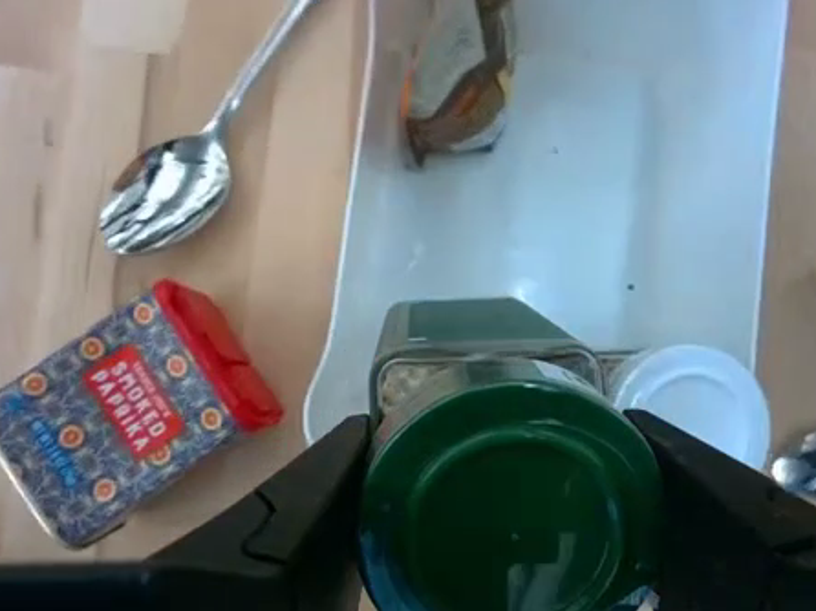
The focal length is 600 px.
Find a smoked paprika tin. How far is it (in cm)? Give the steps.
Position in the image: (147, 394)
Edges: (79, 338), (171, 481)
Size in the image = sqrt((171 - 79)^2 + (481 - 338)^2) = 170 px
True size: about 6.1 cm
Distance = focal length * true size / size in the image = 600 * 6.1 / 170 = 21.5 cm
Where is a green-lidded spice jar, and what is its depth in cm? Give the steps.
Position in the image: (513, 500)
Edges: (363, 507), (659, 507)
Size in the image = 659 - 363 = 296 px
True size: about 4.2 cm
Distance = focal length * true size / size in the image = 600 * 4.2 / 296 = 8.5 cm
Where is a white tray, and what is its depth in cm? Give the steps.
Position in the image: (599, 222)
Edges: (346, 220), (765, 220)
Size in the image = 765 - 346 = 419 px
True size: about 19.0 cm
Distance = focal length * true size / size in the image = 600 * 19.0 / 419 = 27.2 cm
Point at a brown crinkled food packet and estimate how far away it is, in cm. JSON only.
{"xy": [456, 94], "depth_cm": 22.0}
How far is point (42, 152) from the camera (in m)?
0.255
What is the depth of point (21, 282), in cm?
25.2
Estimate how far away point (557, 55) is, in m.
0.270
